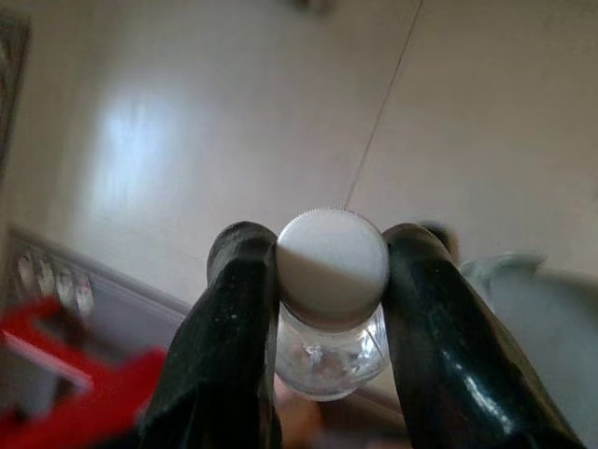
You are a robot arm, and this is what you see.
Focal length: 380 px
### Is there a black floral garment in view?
No.

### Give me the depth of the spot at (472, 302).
6 cm.

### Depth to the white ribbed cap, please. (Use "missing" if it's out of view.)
8 cm.

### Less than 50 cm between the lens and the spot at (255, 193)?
No.

